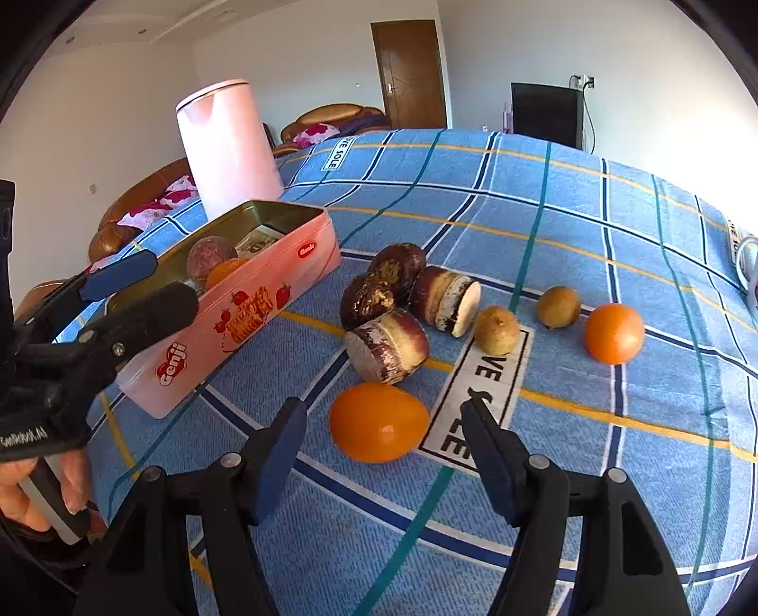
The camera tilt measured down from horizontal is 42°.
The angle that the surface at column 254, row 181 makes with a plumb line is 3°.
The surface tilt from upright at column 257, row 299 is 1°.
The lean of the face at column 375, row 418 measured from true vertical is 70°.
